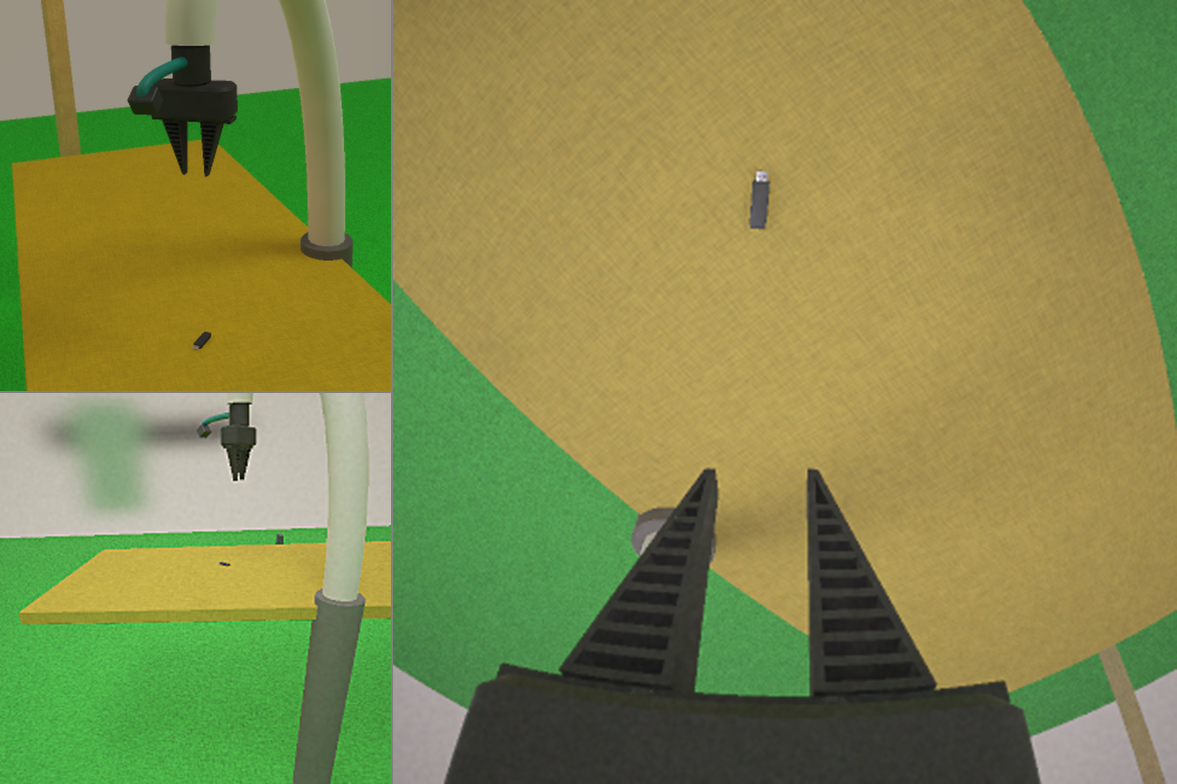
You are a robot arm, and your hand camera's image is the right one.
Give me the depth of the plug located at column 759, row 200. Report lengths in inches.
Maybe 12.6 in.
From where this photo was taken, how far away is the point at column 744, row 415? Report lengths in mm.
Roughly 426 mm.
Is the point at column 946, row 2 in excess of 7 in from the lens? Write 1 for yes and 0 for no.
1
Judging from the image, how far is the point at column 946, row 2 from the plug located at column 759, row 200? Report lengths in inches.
7.5 in
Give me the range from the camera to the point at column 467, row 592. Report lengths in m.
The depth is 1.926 m.
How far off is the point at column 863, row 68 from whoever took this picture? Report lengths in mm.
Estimated at 276 mm.
